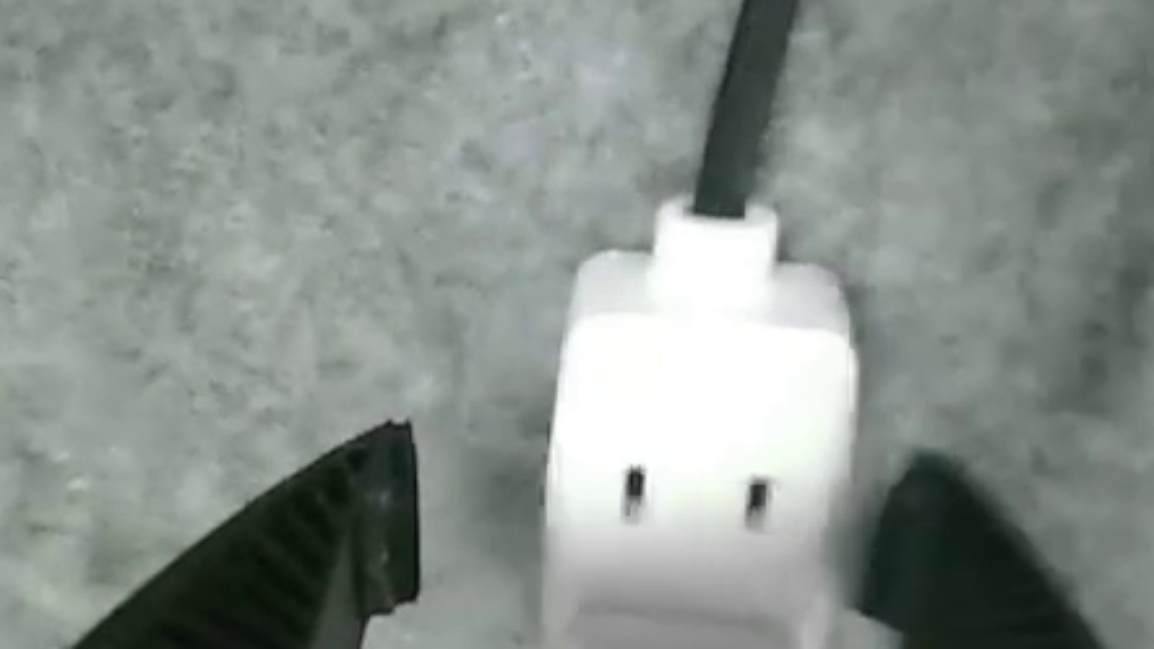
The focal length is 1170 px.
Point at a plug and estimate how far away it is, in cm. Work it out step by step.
Position in the image: (699, 457)
Edge pixels: (545, 541), (828, 565)
Size in pixels = sqrt((828 - 545)^2 + (565 - 541)^2) = 284 px
Actual size ≈ 2.8 cm
Depth = focal length * actual size / size in pixels = 1170 * 2.8 / 284 = 11.5 cm
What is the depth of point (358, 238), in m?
0.129
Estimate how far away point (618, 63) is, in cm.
11.6
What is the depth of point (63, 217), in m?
0.132
